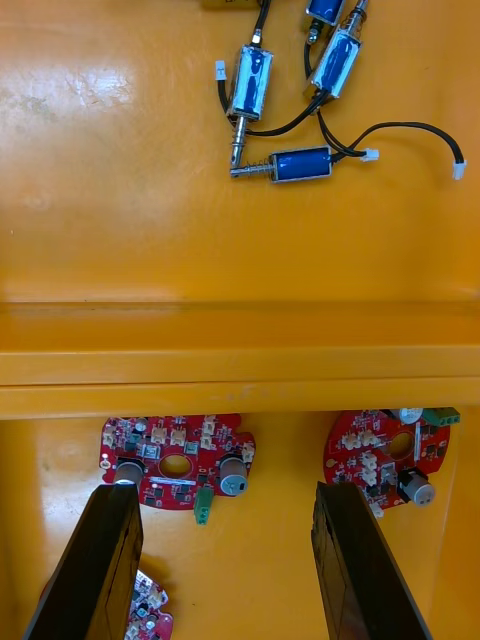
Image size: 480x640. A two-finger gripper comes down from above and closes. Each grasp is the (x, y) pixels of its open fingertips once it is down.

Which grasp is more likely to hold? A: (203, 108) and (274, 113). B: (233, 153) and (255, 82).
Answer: A

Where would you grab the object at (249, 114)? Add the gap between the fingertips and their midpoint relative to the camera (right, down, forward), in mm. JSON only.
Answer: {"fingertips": [[254, 36], [288, 198]], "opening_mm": 79, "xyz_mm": [21, -97, 199]}

